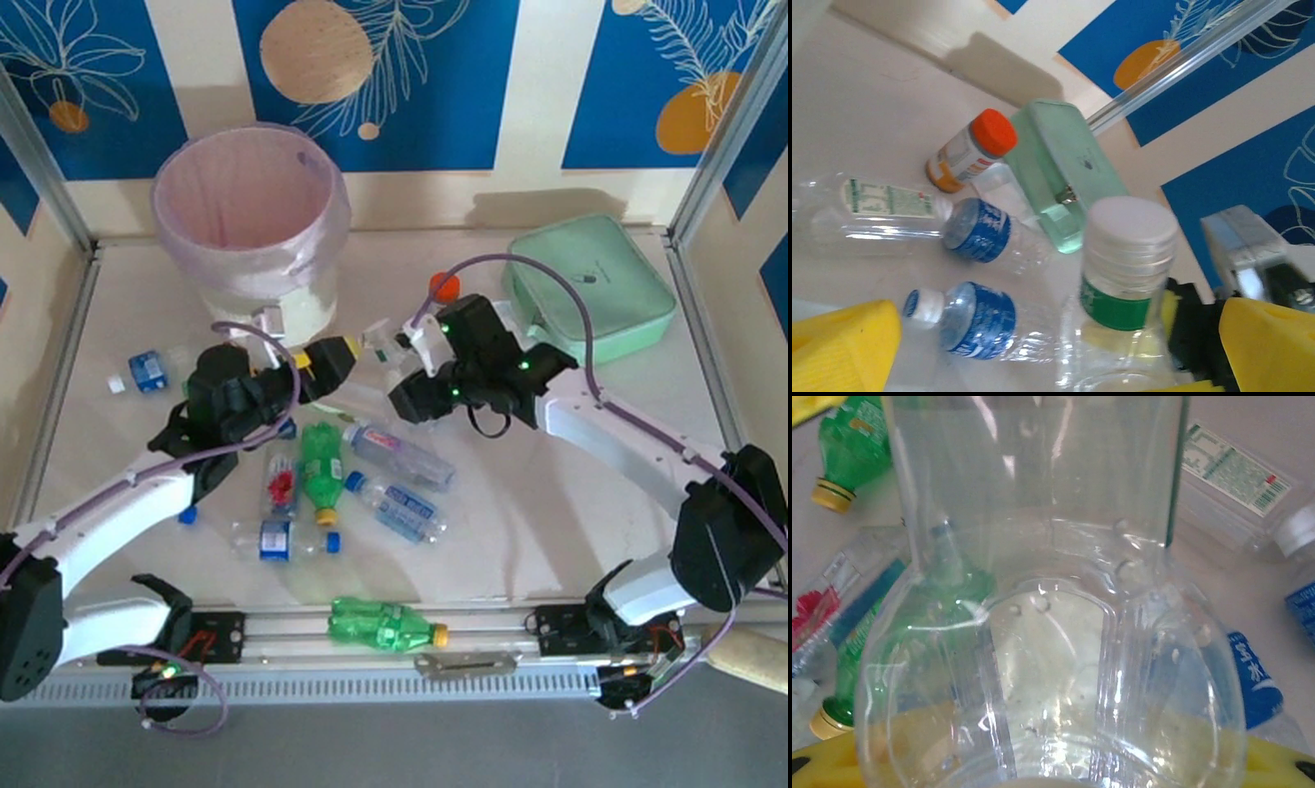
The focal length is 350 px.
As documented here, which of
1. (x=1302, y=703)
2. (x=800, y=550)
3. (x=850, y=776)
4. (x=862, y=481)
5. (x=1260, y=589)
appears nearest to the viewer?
(x=850, y=776)

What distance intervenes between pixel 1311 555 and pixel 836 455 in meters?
0.36

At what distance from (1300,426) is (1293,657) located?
0.591 ft

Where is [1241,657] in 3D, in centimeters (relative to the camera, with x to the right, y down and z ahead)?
(9.9, 3.4, 18.3)

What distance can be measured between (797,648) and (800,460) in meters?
0.23

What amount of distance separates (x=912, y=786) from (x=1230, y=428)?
0.33 metres

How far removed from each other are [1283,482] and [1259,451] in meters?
0.09

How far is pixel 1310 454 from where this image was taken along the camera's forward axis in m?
0.27

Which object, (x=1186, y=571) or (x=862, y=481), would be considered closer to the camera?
(x=1186, y=571)

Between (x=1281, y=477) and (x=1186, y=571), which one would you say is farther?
(x=1186, y=571)

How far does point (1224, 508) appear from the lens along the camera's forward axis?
211 mm

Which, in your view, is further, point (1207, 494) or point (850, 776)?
point (1207, 494)

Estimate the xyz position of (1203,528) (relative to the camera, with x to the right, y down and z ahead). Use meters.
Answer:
(0.100, -0.043, 0.233)

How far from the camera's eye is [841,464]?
0.29 meters

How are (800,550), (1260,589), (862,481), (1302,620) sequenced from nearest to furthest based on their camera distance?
(1302,620), (1260,589), (862,481), (800,550)

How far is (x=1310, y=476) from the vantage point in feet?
0.86

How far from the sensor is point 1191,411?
0.29 meters

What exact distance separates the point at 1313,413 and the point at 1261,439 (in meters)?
0.04

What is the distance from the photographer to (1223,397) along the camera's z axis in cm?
29.2

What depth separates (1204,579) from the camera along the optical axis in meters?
0.26

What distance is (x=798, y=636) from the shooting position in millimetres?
248

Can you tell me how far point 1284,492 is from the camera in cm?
20.3

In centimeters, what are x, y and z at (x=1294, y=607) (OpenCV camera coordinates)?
(14.0, 0.9, 20.3)
